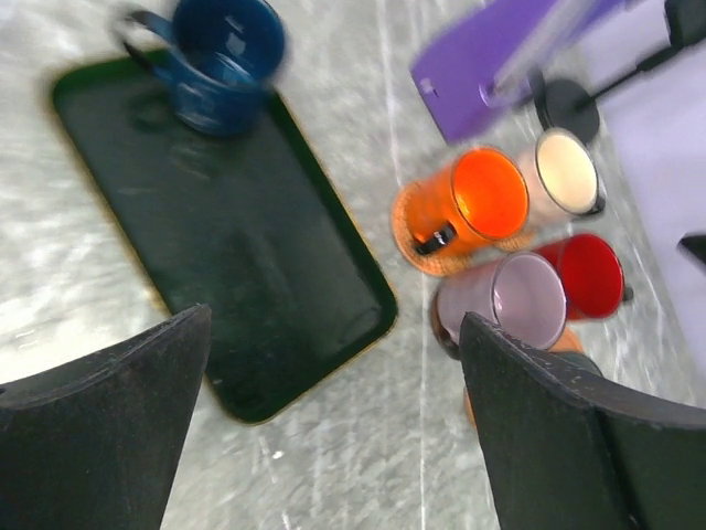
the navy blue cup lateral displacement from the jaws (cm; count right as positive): -10.4
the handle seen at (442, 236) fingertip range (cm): 23.5
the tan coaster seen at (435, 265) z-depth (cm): 44.9
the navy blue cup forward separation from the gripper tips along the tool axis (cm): 29.7
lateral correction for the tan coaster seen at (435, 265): right
